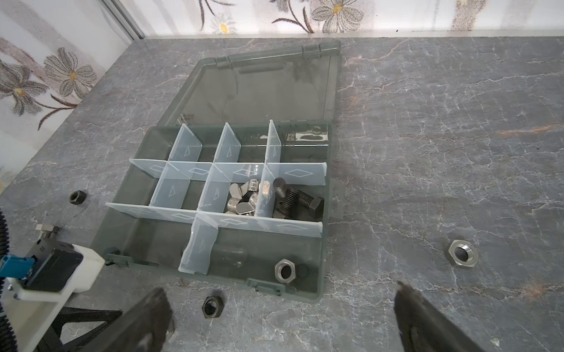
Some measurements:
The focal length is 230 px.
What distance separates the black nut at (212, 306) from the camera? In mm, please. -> 273 mm.
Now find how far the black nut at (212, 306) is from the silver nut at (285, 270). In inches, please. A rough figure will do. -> 4 in.
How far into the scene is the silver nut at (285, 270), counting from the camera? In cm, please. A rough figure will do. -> 27 cm.
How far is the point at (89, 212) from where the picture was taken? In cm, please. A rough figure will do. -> 39 cm.
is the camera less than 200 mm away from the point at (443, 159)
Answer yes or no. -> No.
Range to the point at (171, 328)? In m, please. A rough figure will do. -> 0.28 m.
